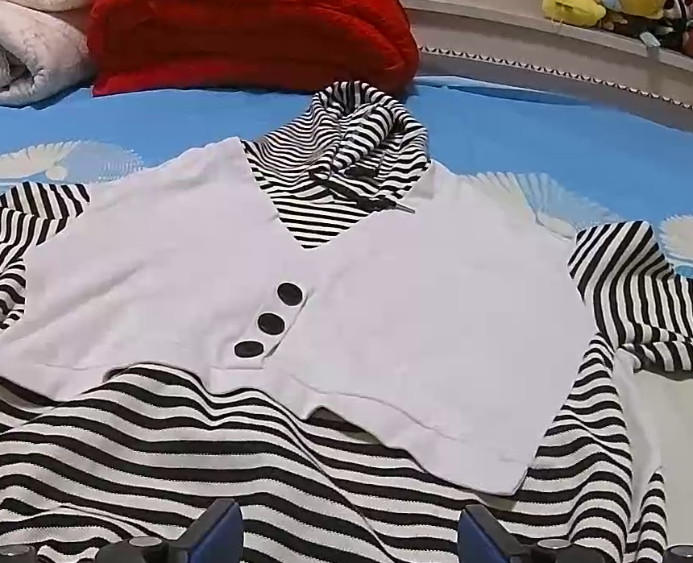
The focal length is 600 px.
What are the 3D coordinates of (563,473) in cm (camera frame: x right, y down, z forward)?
(13.8, 11.9, 34.9)

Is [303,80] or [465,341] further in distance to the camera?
[303,80]

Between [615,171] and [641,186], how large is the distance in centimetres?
4.9

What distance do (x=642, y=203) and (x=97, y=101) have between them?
3.057 feet

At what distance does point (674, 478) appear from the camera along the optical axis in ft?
1.16

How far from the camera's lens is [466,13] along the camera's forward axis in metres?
1.40

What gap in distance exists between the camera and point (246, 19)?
964 millimetres

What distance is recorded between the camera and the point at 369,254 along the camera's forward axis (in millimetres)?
566

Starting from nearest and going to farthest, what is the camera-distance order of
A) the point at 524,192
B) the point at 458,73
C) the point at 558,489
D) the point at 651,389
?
the point at 558,489 → the point at 651,389 → the point at 524,192 → the point at 458,73

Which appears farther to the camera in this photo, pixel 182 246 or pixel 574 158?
pixel 574 158

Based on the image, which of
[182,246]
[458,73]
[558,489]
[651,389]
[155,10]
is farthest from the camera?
[458,73]

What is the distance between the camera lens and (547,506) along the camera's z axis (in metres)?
0.33

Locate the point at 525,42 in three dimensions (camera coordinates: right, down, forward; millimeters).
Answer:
(447, -621, 1403)

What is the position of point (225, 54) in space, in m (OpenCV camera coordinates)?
(-0.216, -0.416, 1.021)

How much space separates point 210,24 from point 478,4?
0.78m

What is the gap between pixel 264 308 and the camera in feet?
1.61

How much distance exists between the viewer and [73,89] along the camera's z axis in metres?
1.11

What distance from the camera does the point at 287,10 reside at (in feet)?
3.11

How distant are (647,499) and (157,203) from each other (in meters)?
0.55

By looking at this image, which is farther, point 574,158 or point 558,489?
point 574,158

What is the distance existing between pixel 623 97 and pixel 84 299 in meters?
1.29

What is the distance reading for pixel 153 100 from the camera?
3.344 ft

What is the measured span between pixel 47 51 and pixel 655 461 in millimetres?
1162
